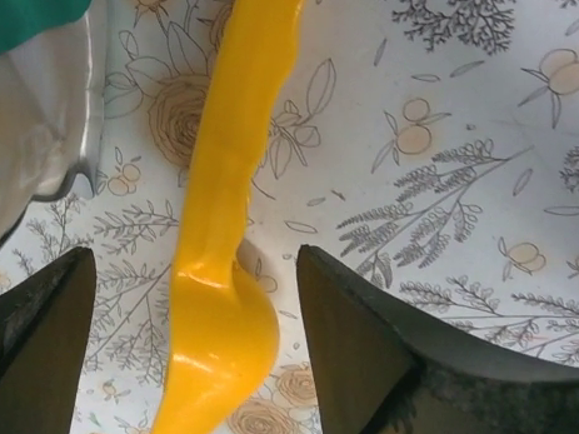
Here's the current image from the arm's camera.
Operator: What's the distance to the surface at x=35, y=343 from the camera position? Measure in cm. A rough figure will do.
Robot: 9
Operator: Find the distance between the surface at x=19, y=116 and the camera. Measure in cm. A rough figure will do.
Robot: 15
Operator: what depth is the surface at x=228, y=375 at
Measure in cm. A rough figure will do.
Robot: 20
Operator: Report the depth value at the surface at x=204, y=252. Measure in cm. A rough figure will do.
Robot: 19
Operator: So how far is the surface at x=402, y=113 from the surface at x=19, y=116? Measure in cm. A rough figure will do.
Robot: 12
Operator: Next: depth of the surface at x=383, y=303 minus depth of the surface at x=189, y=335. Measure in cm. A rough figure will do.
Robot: -8
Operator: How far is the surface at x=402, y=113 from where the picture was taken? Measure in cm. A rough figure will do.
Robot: 19
